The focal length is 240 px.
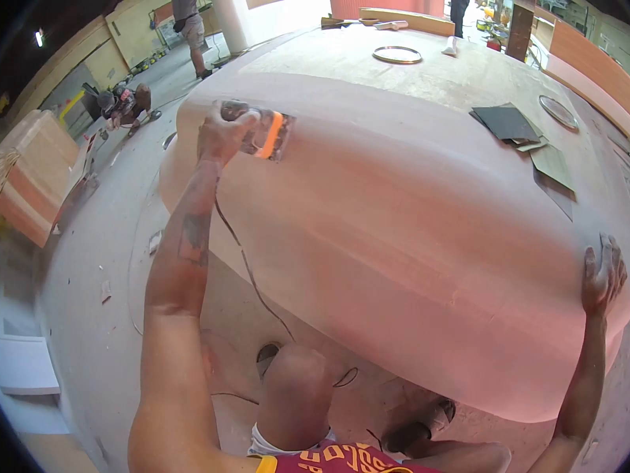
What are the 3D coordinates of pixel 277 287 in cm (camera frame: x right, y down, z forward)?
(-8.9, 12.0, 56.2)

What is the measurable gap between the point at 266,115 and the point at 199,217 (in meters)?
0.220

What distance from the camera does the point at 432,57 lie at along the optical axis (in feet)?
1.698

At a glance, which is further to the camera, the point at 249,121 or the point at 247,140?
the point at 247,140

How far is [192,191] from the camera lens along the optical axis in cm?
30.4

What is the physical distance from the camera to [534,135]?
0.311 meters

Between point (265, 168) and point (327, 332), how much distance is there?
39.4 cm

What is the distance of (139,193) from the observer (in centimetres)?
135.1

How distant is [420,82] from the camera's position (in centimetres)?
44.6

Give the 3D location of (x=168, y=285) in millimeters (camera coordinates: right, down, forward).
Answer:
(-177, 59, 250)

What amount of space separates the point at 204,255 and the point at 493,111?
2.001 feet

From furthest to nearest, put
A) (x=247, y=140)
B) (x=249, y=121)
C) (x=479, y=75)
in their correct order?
1. (x=479, y=75)
2. (x=247, y=140)
3. (x=249, y=121)

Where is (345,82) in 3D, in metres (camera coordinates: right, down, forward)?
(0.065, -0.362, 0.482)

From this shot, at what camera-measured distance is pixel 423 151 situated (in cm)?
34.1

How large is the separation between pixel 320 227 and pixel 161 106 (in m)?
2.793

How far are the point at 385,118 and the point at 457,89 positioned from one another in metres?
0.243

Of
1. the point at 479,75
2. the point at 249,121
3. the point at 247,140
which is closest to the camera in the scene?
the point at 249,121

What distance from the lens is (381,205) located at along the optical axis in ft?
1.320

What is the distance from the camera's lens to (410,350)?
1.416 ft

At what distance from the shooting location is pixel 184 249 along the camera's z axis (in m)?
0.273

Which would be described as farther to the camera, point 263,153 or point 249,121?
point 263,153

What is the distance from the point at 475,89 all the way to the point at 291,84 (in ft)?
1.524
